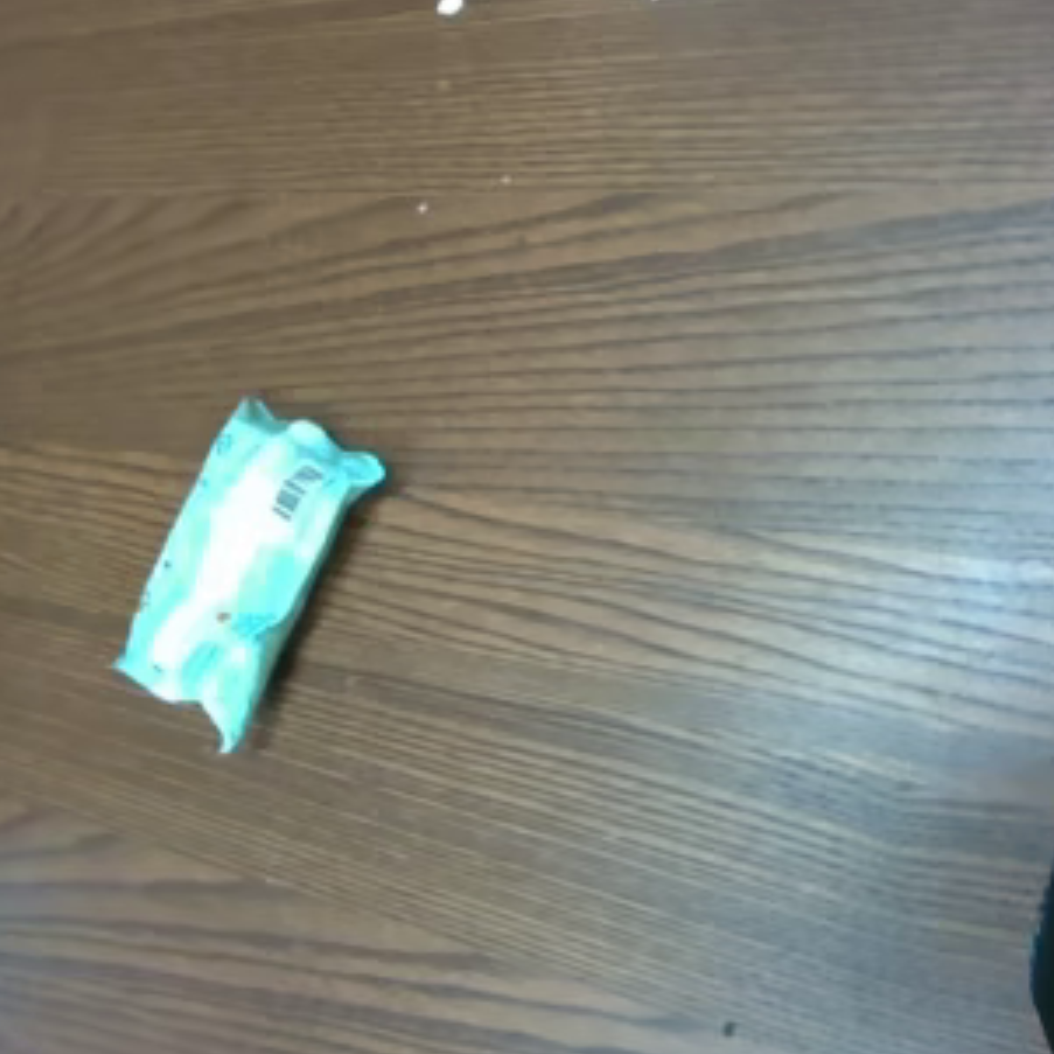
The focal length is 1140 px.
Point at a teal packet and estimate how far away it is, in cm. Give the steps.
Pixel: (285, 481)
Opposite edges: (169, 698), (317, 427)
Size in the image = sqrt((317 - 169)^2 + (698 - 427)^2) = 309 px
Real size: about 12.1 cm
Depth = focal length * real size / size in the image = 1140 * 12.1 / 309 = 44.6 cm
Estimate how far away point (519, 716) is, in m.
0.42
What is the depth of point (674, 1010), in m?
0.38
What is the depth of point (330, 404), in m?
0.47
